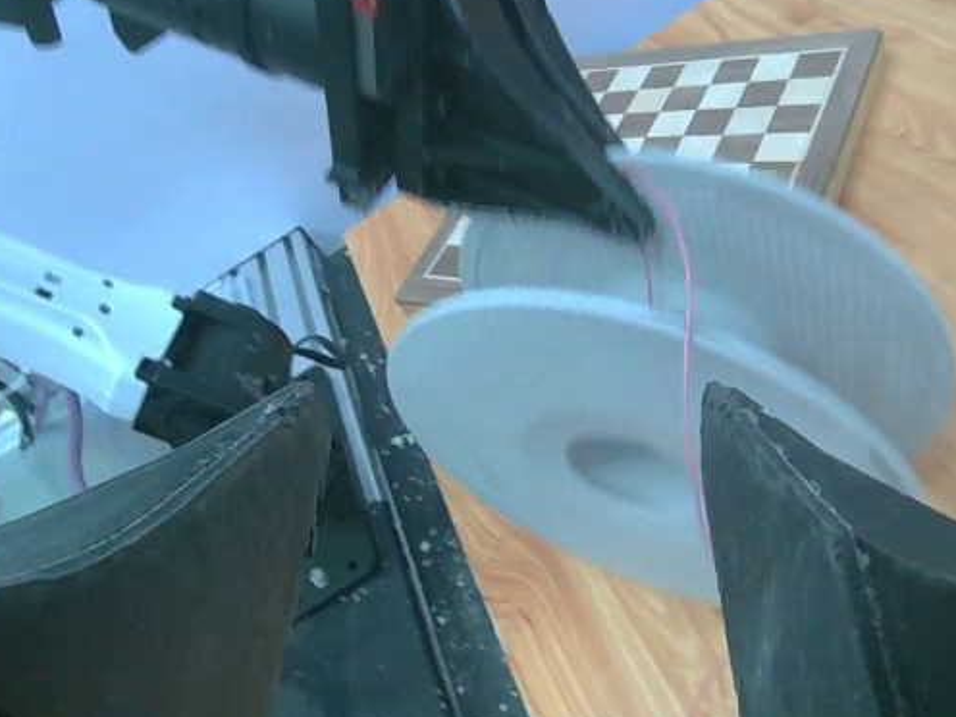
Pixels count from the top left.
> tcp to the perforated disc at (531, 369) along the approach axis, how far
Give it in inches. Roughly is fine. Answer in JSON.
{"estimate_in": 3}
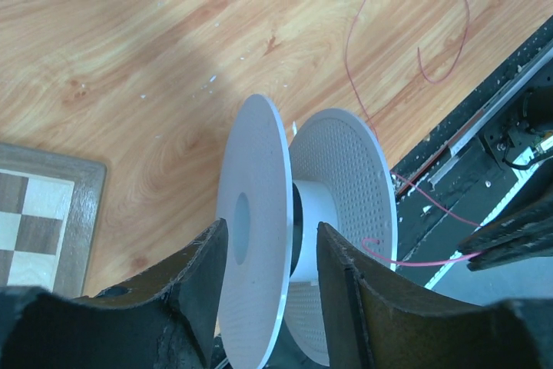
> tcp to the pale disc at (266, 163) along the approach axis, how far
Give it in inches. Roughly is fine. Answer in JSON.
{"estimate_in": 2}
